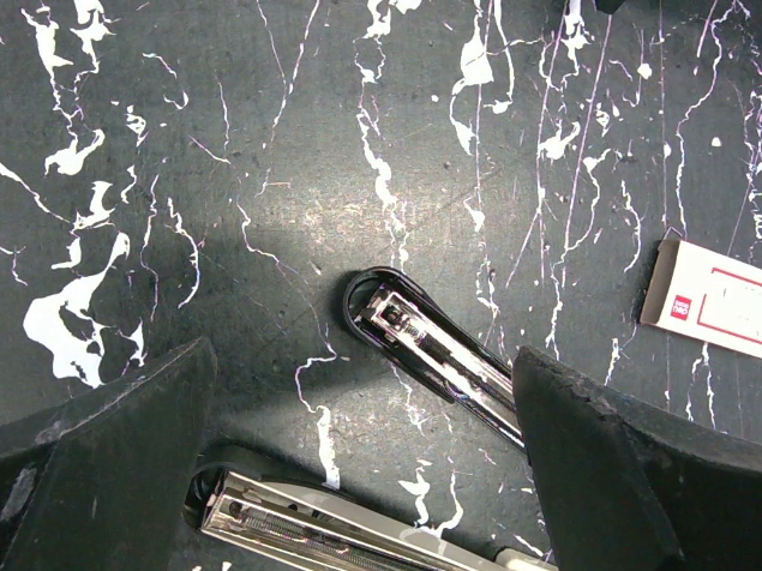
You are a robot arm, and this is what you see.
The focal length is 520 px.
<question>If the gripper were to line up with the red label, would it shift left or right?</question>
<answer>Right</answer>
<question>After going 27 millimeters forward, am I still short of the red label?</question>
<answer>Yes</answer>
